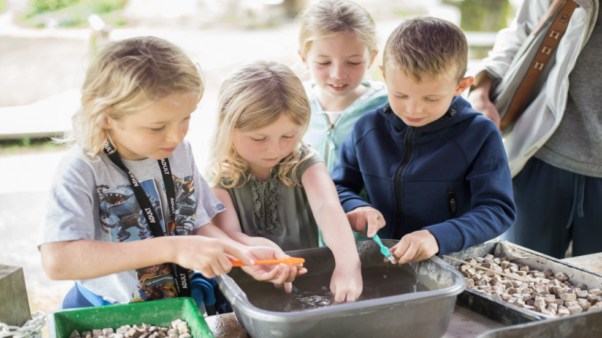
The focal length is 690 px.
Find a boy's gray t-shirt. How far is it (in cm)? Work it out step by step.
Pixel: (123, 216)
Edges: (46, 218), (224, 209)
Size in the image = sqrt((224 - 46)^2 + (218 - 209)^2) = 178 px
Real size ≈ 30.6 cm
Depth = focal length * real size / size in the image = 690 * 30.6 / 178 = 118.6 cm
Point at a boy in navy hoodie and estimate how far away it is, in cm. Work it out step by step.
Pixel: (426, 152)
Edges: (421, 18), (430, 255)
Size in the image = sqrt((430 - 421)^2 + (255 - 18)^2) = 237 px
Real size ≈ 48.9 cm
Depth = focal length * real size / size in the image = 690 * 48.9 / 237 = 142.4 cm
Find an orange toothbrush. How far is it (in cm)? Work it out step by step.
Pixel: (271, 261)
Edges: (232, 263), (304, 260)
Size in the image = sqrt((304 - 232)^2 + (263 - 260)^2) = 72 px
Real size ≈ 12.7 cm
Depth = focal length * real size / size in the image = 690 * 12.7 / 72 = 121.7 cm
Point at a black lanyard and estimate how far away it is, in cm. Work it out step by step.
Pixel: (151, 211)
Edges: (108, 140), (190, 295)
Size in the image = sqrt((190 - 108)^2 + (295 - 140)^2) = 175 px
Real size ≈ 30.7 cm
Depth = focal length * real size / size in the image = 690 * 30.7 / 175 = 121.0 cm
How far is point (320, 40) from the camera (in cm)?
164.6
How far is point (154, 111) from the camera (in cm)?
110.6
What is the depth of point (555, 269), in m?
1.35
